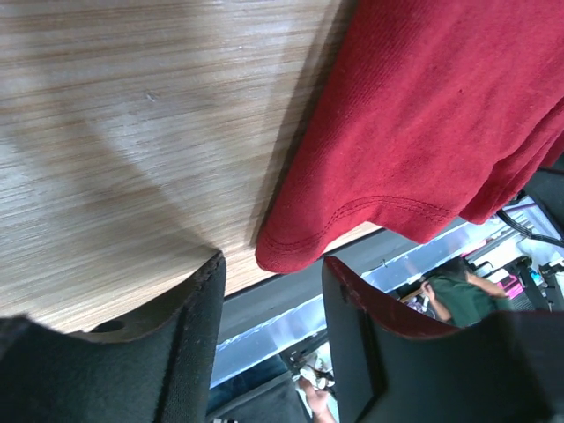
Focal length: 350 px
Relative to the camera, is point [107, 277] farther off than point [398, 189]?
No
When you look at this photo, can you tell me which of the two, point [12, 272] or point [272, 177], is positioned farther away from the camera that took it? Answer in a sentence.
I think point [272, 177].
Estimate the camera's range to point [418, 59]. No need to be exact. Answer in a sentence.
Point [418, 59] sits about 78 millimetres away.
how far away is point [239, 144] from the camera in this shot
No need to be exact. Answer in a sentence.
The camera is 90 millimetres from point [239, 144].
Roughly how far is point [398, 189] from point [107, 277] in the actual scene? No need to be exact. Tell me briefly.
Roughly 121 millimetres.
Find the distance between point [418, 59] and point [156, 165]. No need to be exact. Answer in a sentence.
It's about 65 millimetres.
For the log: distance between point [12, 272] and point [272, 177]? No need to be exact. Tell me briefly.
76 millimetres or so.
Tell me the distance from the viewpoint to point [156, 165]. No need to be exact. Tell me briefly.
81 millimetres.
